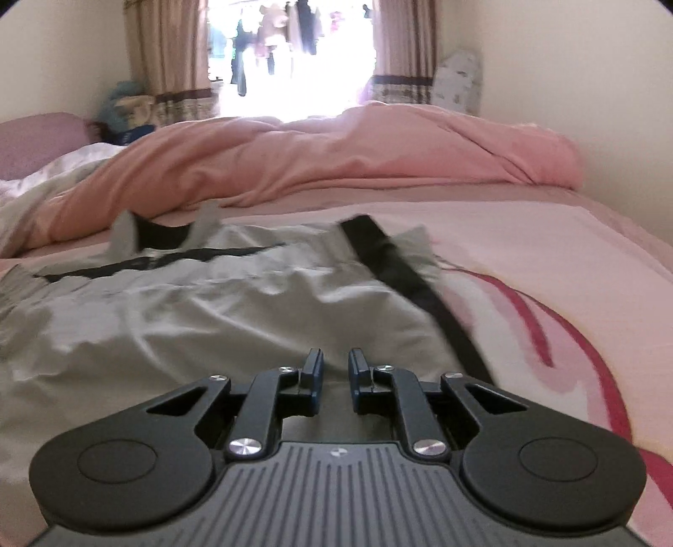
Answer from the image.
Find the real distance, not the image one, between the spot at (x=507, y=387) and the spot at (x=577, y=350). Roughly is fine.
0.08 metres.
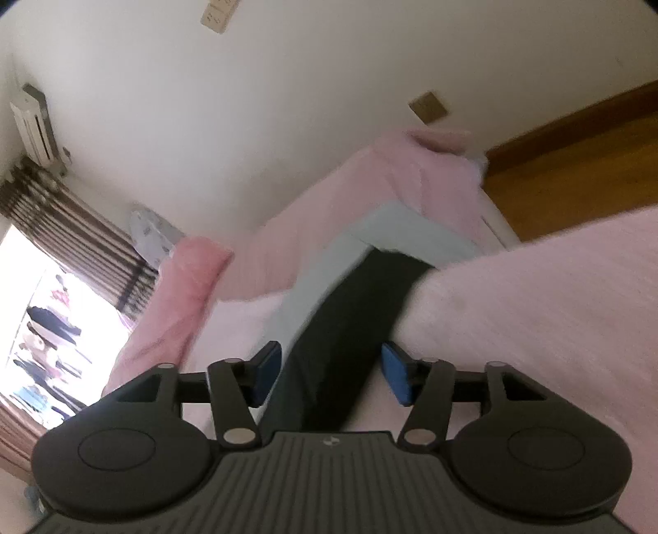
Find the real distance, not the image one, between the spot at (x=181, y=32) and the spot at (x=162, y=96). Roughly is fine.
0.37 metres.
